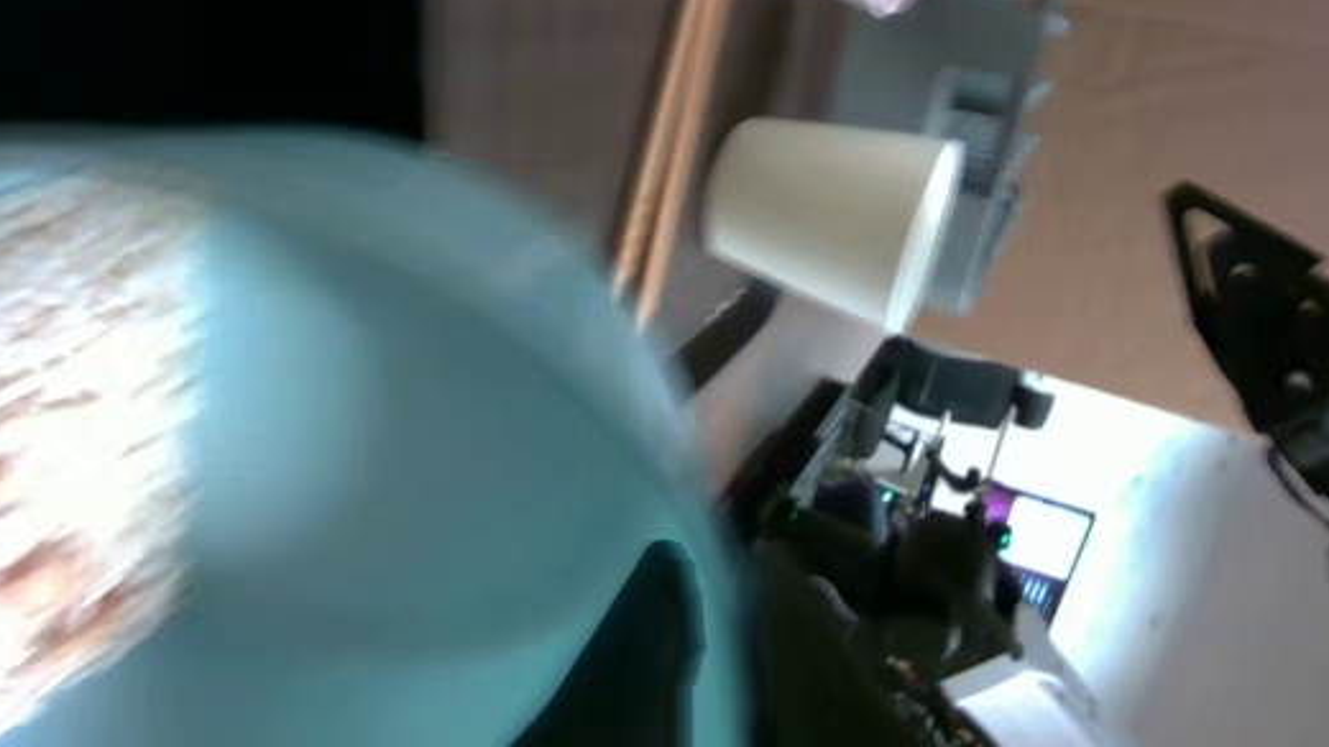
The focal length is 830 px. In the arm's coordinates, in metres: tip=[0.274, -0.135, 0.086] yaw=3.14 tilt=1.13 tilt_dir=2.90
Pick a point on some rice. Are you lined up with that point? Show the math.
Rice: at (34, 287)
Where the gripper would land, going straight down: (233, 372)
Error right in the image ≈ -0.014 m
Error up in the image ≈ 0.022 m
Image right, in the arm's axes = (cos(yaw), sin(yaw)) = (cos(3.14), sin(3.14)) = (-1.000, 0.002)
Image up, in the arm's axes = (-sin(yaw), cos(yaw)) = (-0.002, -1.000)
Move = error right · image right + error up · image up = -0.014 · (-1.000, 0.002) + 0.022 · (-0.002, -1.000) = (0.014, -0.022) m
New position = tip + move = (0.274, -0.135) + (0.014, -0.022) = (0.288, -0.157) m
Length of the move = √(0.014² + (-0.022)²) = 0.026 m
Lined up (within 0.02 m)? 0.026 ≥ 0.02, so no
